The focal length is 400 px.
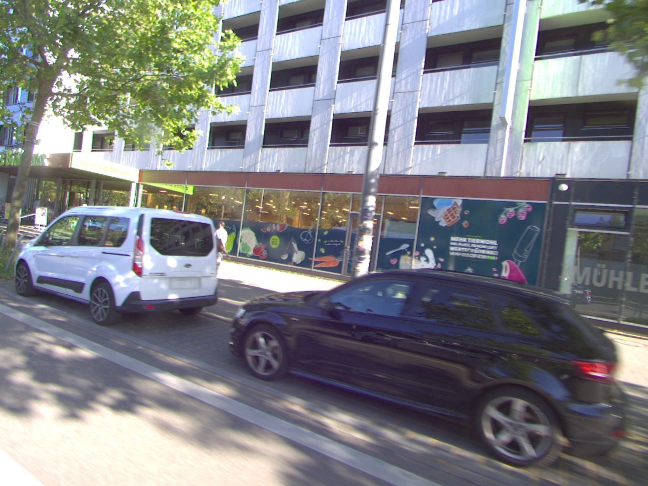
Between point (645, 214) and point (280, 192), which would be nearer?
point (645, 214)

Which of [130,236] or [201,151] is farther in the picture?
[201,151]

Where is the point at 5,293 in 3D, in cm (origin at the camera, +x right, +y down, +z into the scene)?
(-601, 93, 754)

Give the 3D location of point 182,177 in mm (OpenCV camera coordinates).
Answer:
(-7074, -3146, 20056)

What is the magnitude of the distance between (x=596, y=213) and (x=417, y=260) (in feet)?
17.1

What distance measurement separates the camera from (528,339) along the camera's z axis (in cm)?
337

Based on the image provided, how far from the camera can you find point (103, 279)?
248 inches

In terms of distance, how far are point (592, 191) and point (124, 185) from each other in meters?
23.1

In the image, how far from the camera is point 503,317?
3.45m

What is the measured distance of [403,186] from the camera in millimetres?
13925

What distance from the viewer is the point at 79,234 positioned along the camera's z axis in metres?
6.57

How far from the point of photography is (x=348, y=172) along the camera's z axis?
57.6 ft

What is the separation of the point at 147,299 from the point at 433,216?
9843mm

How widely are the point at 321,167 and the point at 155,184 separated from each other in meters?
9.20

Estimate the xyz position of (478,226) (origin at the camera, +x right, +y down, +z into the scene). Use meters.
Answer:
(4.86, -0.51, 12.54)

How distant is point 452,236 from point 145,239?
9.79m

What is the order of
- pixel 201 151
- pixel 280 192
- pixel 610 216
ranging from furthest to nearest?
pixel 201 151, pixel 280 192, pixel 610 216

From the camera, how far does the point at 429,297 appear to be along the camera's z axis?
3.90 metres

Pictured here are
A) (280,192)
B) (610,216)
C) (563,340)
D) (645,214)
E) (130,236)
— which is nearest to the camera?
(563,340)

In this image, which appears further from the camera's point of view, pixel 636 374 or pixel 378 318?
pixel 636 374

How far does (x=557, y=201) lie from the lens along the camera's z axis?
11448 mm

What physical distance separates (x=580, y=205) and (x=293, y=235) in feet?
32.3

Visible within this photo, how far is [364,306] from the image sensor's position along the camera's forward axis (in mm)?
4668
